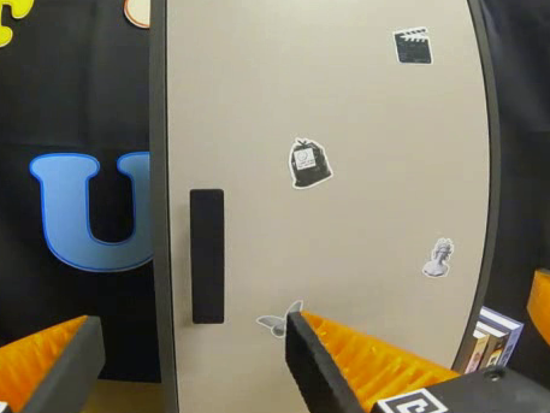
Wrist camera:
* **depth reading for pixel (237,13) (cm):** 31.9
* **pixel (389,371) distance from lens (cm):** 11.0
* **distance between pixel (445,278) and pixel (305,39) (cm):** 32.0
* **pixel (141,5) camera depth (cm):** 71.2
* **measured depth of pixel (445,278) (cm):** 39.5
